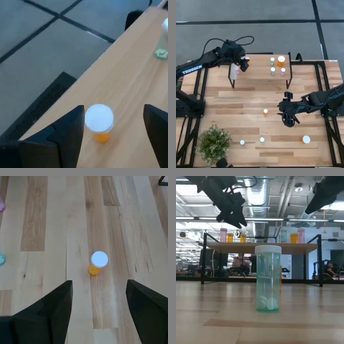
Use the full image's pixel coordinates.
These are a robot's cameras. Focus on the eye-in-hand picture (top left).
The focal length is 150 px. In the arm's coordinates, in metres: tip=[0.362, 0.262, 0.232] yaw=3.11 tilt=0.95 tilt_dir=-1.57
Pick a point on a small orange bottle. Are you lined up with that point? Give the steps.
Small orange bottle: at (100, 122)
Going straight down, the gripper lands at: (112, 125)
Offset right in the image ≈ -0.011 m
Offset up in the image ≈ 0.004 m
Image right, in the arm's axes = (cos(yaw), sin(yaw)) = (cos(3.11), sin(3.11)) = (-1.000, 0.032)
Image up, in the arm's axes = (-sin(yaw), cos(yaw)) = (-0.032, -1.000)
Move = offset right * image right + offset up * image up = -0.011 * (-1.000, 0.032) + 0.004 * (-0.032, -1.000) = (0.011, -0.004) m
Goal = tip + move = (0.362, 0.262) + (0.011, -0.004) = (0.373, 0.258) m
Distance to move = sqrt(0.011^2 + (-0.004)^2) = 0.012 m
Lined up (within 0.02 m)? 0.012 < 0.02, so yes
